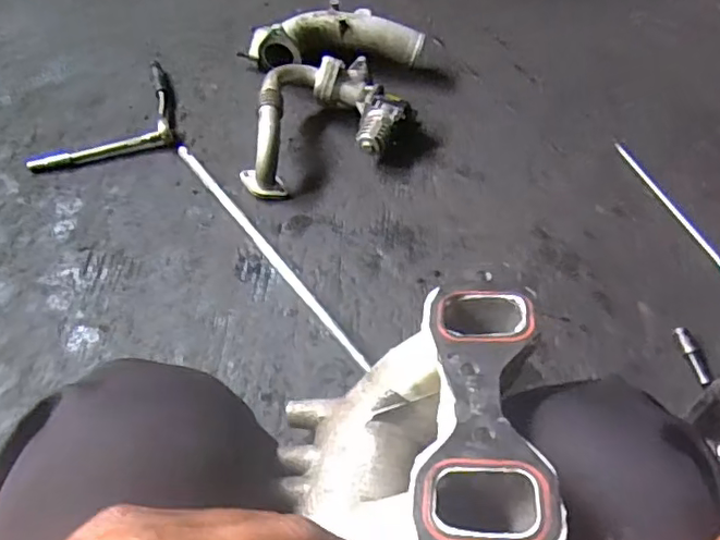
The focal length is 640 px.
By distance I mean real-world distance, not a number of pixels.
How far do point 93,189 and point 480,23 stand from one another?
0.782m

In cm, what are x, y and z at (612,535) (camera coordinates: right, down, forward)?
(10.6, 11.1, 26.8)

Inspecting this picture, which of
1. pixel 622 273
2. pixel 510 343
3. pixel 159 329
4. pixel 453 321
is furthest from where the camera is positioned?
pixel 622 273

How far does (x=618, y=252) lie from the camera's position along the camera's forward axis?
0.950m

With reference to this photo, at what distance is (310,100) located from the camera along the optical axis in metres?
1.074

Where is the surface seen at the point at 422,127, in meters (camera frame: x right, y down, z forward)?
(0.104, -0.237, 1.066)

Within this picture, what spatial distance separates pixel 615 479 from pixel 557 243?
703 mm

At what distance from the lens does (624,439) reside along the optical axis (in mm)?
296

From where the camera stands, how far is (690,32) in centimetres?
129.4

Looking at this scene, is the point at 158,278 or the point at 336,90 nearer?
the point at 158,278

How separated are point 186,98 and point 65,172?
23.6 centimetres

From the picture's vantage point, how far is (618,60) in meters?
1.222

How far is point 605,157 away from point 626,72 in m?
0.259

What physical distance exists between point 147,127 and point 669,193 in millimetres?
848

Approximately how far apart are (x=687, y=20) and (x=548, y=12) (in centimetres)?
30.4

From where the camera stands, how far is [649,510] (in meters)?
0.276

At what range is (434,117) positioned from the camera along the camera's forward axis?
1.095 metres

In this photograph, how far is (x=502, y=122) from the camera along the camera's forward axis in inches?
43.37

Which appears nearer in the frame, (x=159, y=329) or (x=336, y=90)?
(x=159, y=329)

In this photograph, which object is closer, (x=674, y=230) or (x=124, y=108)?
(x=674, y=230)

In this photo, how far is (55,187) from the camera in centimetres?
97.6

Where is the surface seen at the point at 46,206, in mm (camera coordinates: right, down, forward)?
(-470, -95, 956)

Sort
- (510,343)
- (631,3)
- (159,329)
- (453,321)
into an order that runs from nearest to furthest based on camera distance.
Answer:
(510,343) → (453,321) → (159,329) → (631,3)
